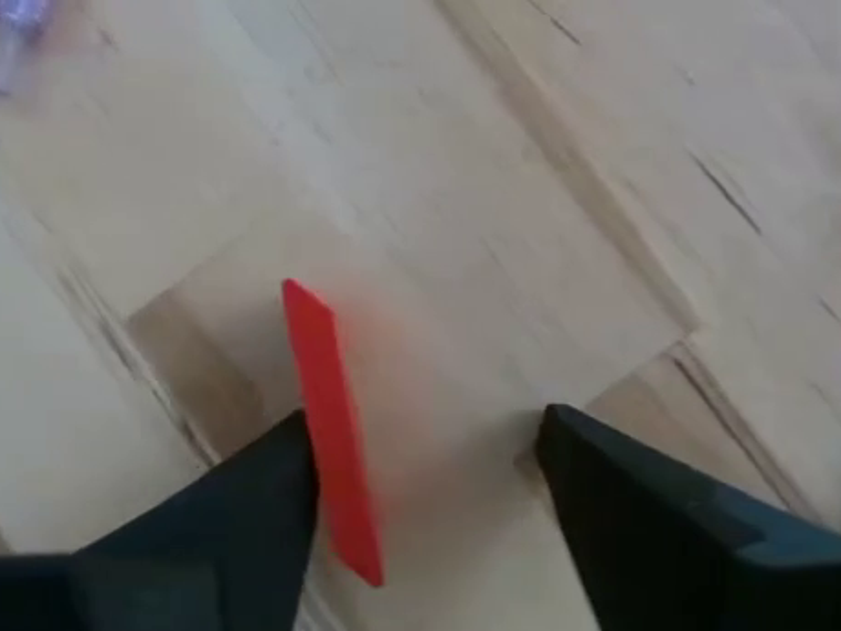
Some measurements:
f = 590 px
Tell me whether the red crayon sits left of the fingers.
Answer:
Yes.
